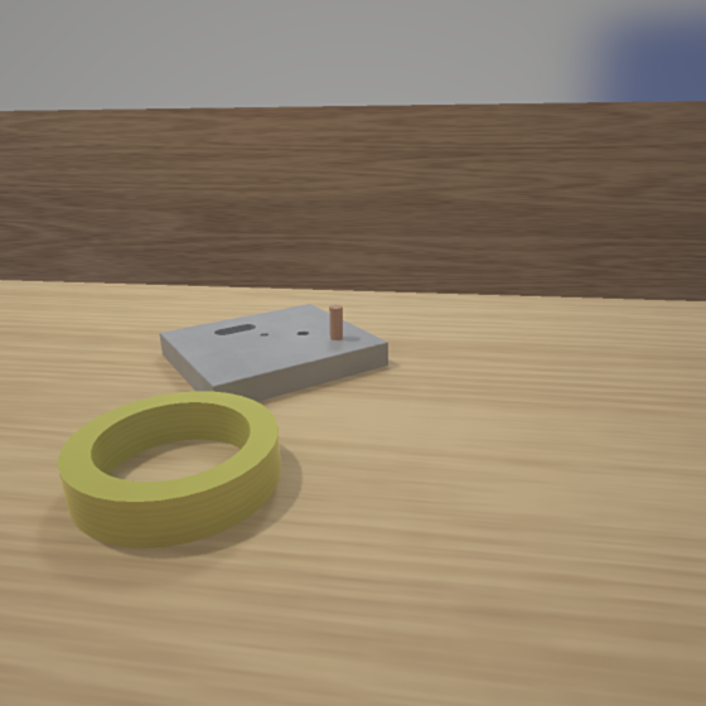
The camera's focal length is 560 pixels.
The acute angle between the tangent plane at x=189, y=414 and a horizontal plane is 90°.
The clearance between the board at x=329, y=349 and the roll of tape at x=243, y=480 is 0.7 inches.
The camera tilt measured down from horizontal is 22°.
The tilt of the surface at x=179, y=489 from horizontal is 1°.
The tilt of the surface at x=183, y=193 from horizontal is 90°.
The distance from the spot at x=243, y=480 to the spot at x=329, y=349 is 6.5 inches.
